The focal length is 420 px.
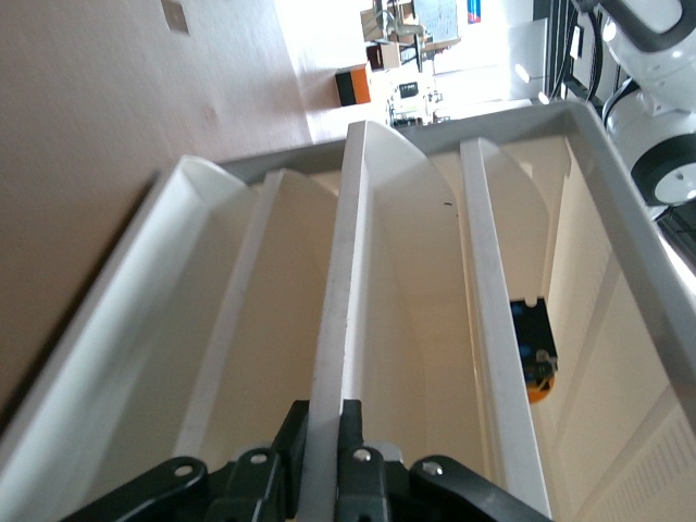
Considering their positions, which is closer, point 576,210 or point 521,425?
point 521,425

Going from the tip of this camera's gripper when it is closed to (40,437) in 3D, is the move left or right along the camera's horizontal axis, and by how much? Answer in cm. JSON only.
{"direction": "left", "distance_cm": 12.3}

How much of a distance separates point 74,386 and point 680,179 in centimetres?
67.7

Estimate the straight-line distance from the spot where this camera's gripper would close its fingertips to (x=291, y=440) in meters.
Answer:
0.035

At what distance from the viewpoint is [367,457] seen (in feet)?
0.382

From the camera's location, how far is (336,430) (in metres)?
0.140

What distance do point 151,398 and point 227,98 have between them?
0.944ft

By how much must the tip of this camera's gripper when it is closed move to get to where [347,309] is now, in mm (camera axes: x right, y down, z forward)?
(9, -44, 11)

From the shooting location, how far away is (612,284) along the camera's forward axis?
213 mm

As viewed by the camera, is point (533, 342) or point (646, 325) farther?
point (533, 342)

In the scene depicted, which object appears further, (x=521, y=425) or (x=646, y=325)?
(x=646, y=325)

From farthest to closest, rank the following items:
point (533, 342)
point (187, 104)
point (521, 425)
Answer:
1. point (187, 104)
2. point (533, 342)
3. point (521, 425)

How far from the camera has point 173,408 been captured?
254 mm

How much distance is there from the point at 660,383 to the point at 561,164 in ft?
0.488

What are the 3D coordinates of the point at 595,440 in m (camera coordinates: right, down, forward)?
(0.152, 0.109, 0.260)

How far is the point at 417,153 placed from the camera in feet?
0.857

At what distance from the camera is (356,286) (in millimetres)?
192

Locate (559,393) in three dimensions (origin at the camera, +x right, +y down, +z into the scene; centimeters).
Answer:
(16.8, 10.3, 33.7)

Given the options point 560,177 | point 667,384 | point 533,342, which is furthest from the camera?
point 560,177

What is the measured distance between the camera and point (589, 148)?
226 millimetres

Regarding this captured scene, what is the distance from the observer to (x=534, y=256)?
0.320 meters

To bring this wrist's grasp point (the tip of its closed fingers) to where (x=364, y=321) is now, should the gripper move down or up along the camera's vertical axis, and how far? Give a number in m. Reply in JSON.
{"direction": "up", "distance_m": 0.036}

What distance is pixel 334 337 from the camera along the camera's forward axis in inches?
6.53

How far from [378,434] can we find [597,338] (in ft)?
0.468

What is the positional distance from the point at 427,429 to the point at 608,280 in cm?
14.9

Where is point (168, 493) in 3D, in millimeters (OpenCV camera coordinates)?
(-45, 55, 102)

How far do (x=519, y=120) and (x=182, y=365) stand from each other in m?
0.261
